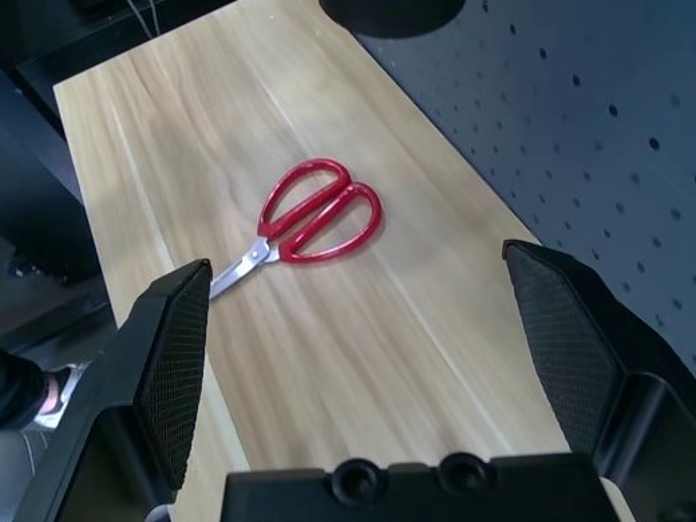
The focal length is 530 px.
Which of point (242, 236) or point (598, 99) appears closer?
point (598, 99)

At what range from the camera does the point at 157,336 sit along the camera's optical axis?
93 mm

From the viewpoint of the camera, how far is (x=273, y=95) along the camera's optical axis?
1.560ft

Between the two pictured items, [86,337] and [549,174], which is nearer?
[549,174]

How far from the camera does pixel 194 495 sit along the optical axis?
0.321 metres

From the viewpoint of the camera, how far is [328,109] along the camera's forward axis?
457 mm

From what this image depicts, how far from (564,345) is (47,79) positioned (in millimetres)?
916

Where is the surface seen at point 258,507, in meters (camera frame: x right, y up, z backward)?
(-0.010, -0.029, -0.063)

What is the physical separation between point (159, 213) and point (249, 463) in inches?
8.50

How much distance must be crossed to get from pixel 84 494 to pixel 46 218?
1.080 metres

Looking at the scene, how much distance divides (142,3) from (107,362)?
900mm

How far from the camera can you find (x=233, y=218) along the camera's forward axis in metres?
0.415

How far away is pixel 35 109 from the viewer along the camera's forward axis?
0.652 m

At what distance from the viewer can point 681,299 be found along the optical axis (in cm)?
25.9

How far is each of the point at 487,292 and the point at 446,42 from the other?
0.167 metres

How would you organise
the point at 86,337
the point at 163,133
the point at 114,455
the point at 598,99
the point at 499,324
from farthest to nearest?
the point at 86,337
the point at 163,133
the point at 499,324
the point at 598,99
the point at 114,455

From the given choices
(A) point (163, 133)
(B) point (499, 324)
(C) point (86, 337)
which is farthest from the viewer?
(C) point (86, 337)

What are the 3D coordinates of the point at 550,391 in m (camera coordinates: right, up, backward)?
(0.041, -0.027, -0.110)

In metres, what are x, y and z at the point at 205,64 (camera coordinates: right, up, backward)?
(-0.142, 0.195, -0.511)

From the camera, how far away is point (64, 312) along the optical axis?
1083mm

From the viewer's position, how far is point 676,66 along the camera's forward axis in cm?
19.6

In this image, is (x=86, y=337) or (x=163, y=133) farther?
(x=86, y=337)

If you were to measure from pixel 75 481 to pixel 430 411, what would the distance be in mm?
274
